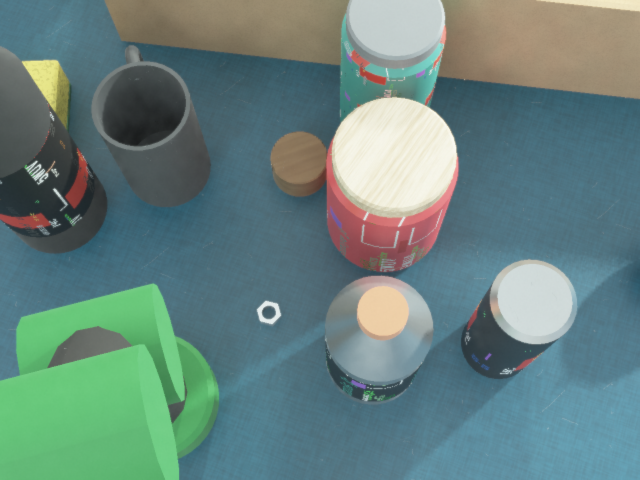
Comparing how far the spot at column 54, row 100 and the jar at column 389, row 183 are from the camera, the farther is the spot at column 54, row 100.
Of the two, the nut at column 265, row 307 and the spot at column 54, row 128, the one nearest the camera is the spot at column 54, row 128.
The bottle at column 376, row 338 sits 523 mm from the camera.
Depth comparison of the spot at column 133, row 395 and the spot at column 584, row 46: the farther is the spot at column 584, row 46.
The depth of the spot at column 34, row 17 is 754 mm.
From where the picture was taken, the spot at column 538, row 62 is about 691 mm away.
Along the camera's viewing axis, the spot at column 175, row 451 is 415 mm out.
